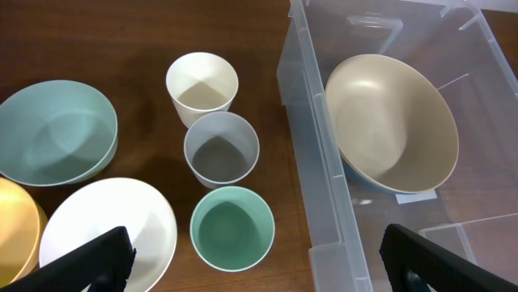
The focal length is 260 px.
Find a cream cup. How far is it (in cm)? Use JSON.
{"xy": [202, 85], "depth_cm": 34.7}
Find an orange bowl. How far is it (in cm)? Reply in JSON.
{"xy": [16, 231], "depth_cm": 27.0}
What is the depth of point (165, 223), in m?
0.290
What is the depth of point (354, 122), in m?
0.395
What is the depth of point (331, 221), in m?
0.244
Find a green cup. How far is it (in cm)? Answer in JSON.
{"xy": [232, 227], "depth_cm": 31.7}
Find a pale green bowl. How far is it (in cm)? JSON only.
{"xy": [53, 129], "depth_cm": 31.2}
